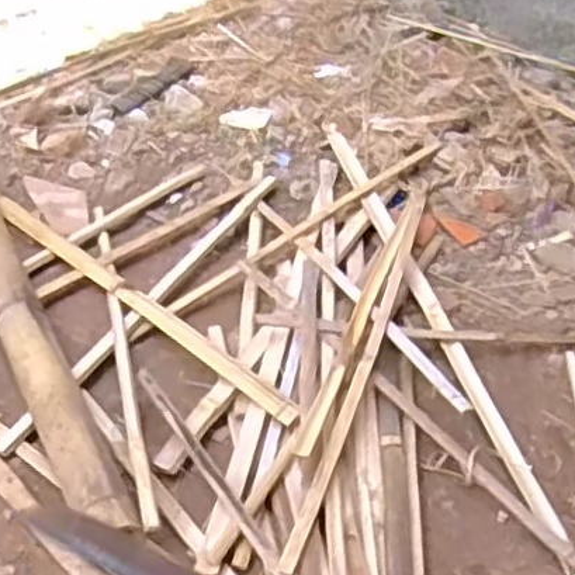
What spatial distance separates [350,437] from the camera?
1.106 metres

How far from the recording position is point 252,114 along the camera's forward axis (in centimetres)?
174.4

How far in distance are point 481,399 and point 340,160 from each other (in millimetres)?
581

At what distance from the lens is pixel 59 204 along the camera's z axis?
153.0 centimetres

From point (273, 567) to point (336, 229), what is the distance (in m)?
0.639

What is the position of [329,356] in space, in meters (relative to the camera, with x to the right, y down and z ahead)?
(0.058, 0.094, 1.191)

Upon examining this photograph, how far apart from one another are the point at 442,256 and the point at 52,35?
1142 mm

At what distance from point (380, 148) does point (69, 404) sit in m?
0.848

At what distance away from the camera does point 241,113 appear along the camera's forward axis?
1.745m

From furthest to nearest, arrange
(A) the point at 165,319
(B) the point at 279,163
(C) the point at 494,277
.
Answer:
1. (B) the point at 279,163
2. (C) the point at 494,277
3. (A) the point at 165,319

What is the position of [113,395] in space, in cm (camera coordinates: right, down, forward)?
(-23.0, 14.3, 114.2)

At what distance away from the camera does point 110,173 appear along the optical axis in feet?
5.304

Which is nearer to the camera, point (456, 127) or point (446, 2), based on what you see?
point (456, 127)

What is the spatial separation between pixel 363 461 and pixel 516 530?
0.663ft

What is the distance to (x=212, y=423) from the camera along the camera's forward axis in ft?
3.691

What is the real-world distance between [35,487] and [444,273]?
0.741 meters

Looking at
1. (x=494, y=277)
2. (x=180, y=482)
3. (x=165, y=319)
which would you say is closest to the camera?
(x=180, y=482)

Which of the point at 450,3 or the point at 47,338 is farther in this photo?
the point at 450,3

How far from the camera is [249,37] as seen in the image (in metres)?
2.045

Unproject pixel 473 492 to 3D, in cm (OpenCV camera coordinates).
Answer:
(23.2, 25.7, 109.4)

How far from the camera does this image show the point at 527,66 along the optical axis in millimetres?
2029

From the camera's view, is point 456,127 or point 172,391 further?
point 456,127

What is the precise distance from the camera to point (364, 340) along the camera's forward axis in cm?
116.6
